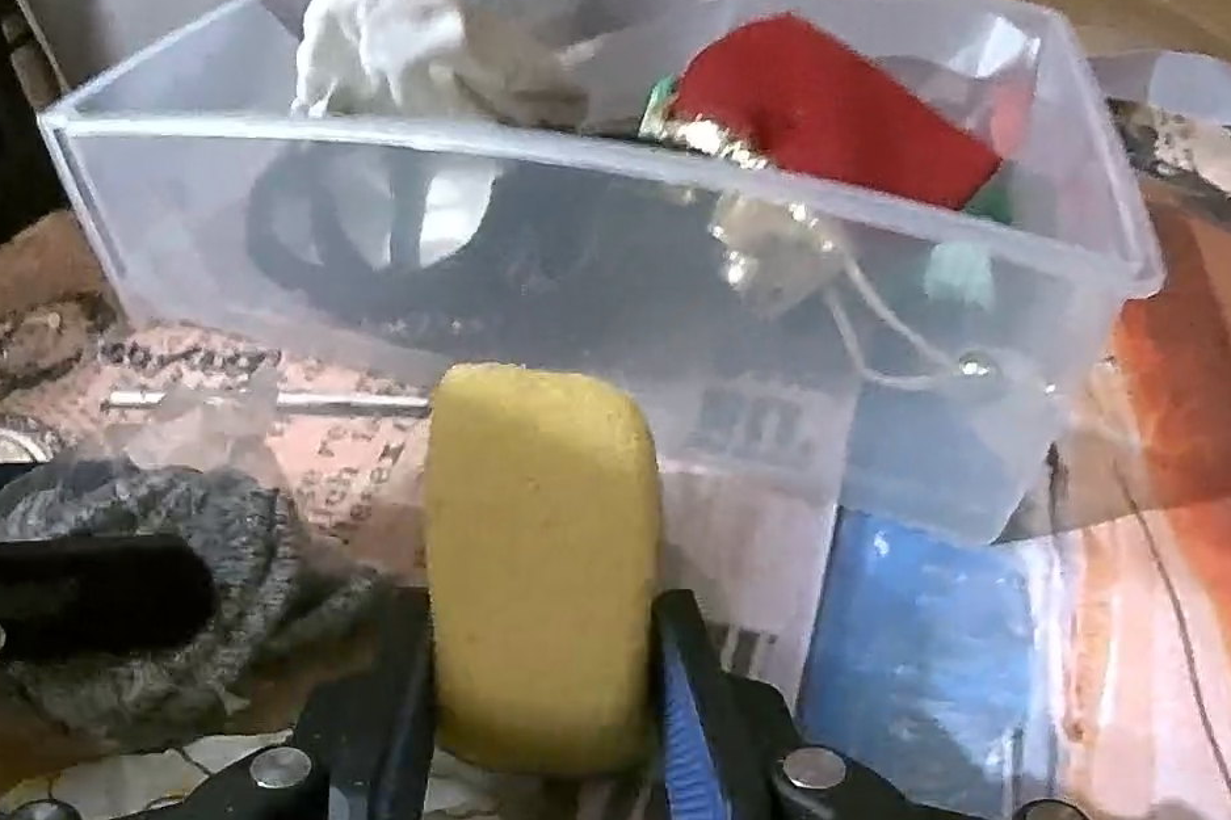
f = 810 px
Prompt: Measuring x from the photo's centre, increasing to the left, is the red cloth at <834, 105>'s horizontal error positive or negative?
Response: negative

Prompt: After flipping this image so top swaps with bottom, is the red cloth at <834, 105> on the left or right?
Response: right

